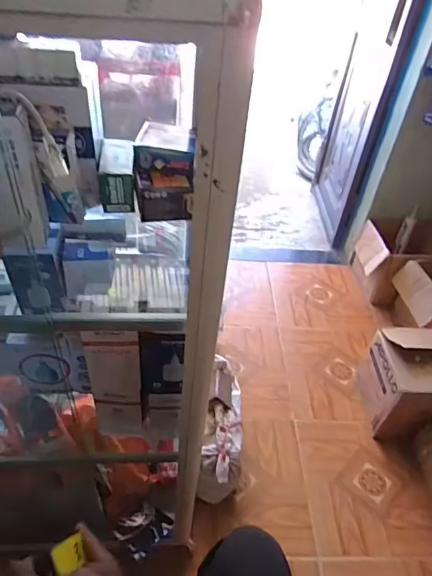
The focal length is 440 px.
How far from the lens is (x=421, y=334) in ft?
4.341

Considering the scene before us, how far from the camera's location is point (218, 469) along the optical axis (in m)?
1.097

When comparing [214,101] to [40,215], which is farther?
[40,215]

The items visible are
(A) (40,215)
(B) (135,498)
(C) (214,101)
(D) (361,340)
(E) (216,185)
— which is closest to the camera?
(C) (214,101)

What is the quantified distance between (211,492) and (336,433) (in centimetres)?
46.5

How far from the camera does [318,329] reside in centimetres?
168.1

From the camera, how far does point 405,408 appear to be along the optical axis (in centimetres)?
123.9

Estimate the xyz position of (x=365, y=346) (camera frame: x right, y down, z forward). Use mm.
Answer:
(542, 224, 1614)

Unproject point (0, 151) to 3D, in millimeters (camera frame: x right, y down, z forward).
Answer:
(-270, -167, 559)

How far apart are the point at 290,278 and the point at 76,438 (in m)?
1.201

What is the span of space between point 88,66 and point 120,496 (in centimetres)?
92.6

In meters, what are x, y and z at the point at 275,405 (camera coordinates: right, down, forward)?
(0.192, 0.395, 1.434)

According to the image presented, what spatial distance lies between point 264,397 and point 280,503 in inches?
13.36

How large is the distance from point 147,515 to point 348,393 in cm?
78.6

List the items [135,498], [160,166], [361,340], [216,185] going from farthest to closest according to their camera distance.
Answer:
1. [361,340]
2. [135,498]
3. [160,166]
4. [216,185]

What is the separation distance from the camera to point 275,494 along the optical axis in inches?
47.94

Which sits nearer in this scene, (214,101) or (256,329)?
(214,101)

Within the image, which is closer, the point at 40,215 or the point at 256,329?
the point at 40,215

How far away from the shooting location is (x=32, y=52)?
23.92 inches

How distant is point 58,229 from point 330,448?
1.045 m

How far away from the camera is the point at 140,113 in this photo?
29.17 inches

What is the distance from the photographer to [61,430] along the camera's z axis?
40.40 inches

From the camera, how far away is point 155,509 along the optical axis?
107.9 centimetres
